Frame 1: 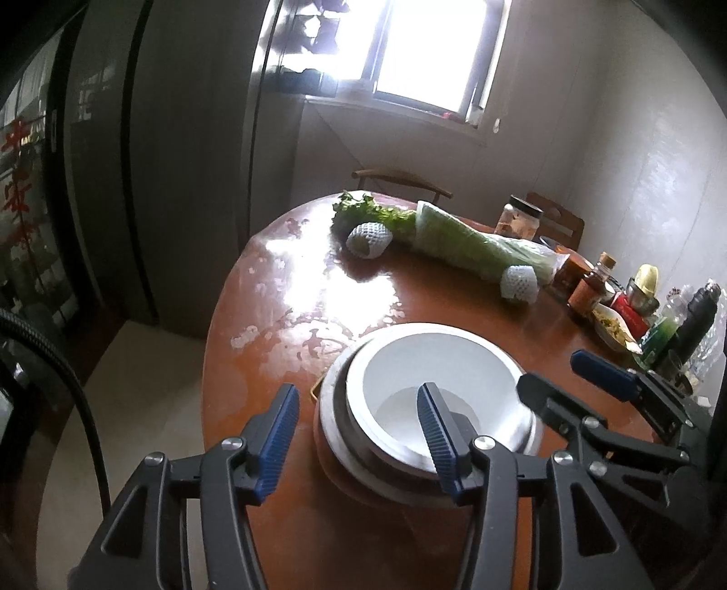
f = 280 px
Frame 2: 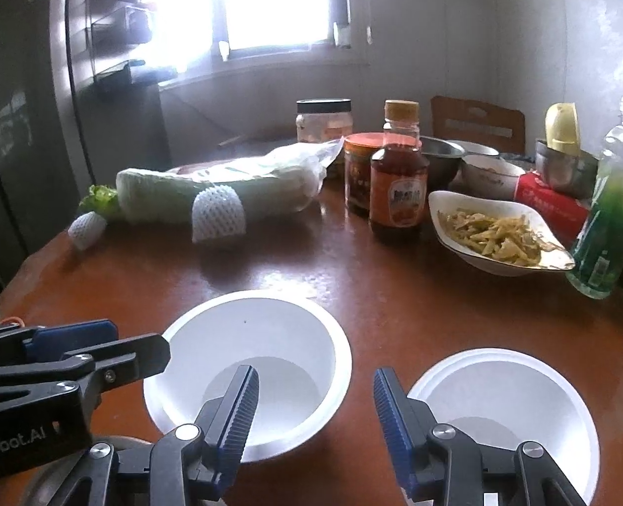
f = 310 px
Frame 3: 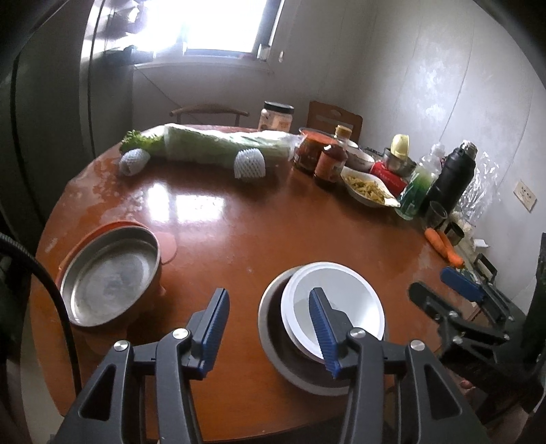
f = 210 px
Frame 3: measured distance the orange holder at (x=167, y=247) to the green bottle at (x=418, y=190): 55.5 cm.
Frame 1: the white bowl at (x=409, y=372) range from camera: 19.0 cm.
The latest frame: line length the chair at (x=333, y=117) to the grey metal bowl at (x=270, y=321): 139.8 cm.
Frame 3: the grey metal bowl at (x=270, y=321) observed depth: 18.0 cm.
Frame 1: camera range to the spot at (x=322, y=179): 126.6 cm.
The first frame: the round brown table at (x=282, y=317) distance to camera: 28.2 cm.
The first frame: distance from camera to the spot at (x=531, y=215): 53.2 cm.
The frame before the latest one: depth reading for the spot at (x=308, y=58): 111.7 cm.
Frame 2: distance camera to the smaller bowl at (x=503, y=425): 13.6 cm.
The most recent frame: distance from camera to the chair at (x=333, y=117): 118.4 cm.
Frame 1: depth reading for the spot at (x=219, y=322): 25.5 cm.
